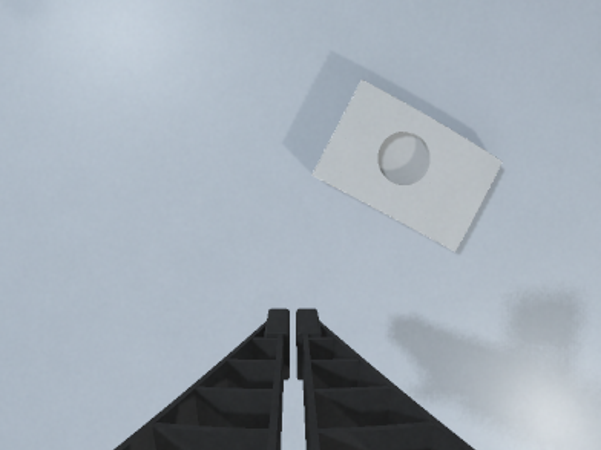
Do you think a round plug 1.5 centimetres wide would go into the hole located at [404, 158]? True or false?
True

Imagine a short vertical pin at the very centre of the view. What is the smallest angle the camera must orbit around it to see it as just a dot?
About 10°

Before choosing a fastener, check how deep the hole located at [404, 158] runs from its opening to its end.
About 0.7 centimetres

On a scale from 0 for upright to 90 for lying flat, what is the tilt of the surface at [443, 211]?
About 90°

